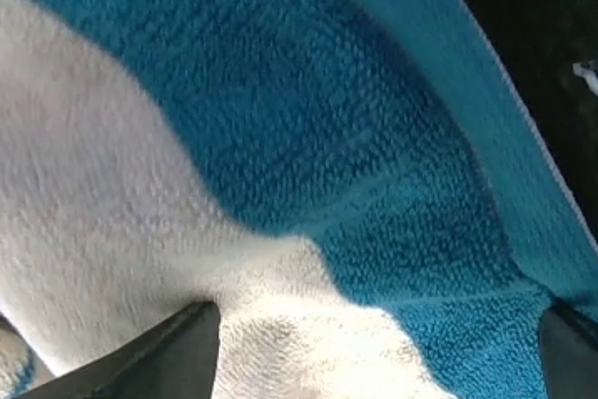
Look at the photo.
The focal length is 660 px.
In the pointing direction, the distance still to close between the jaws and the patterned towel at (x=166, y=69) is 0.8 centimeters.
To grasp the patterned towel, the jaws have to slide left.
